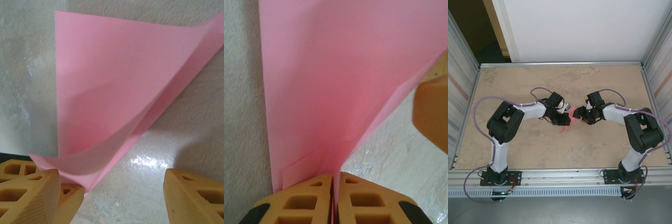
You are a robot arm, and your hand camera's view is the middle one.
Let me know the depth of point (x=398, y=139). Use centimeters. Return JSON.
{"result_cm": 13.2}
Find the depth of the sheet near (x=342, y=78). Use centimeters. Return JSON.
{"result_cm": 8.5}
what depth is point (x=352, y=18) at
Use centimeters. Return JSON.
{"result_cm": 8.2}
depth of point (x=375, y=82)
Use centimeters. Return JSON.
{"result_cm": 10.2}
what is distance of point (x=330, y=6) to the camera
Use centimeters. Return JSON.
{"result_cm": 7.4}
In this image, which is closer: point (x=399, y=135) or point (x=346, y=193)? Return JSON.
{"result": "point (x=346, y=193)"}
